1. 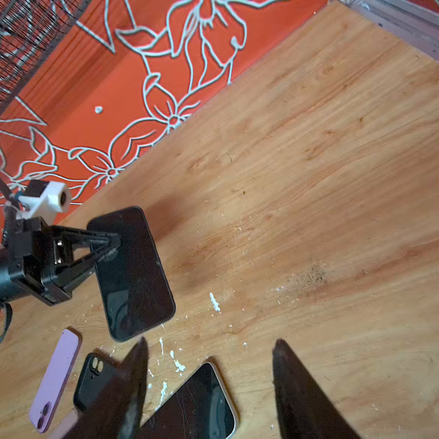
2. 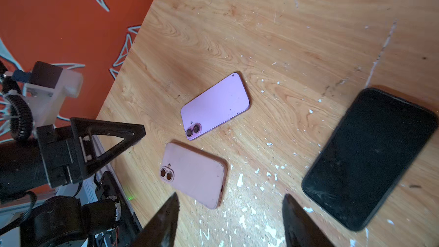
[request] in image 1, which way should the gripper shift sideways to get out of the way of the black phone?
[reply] right
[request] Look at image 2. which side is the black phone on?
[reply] right
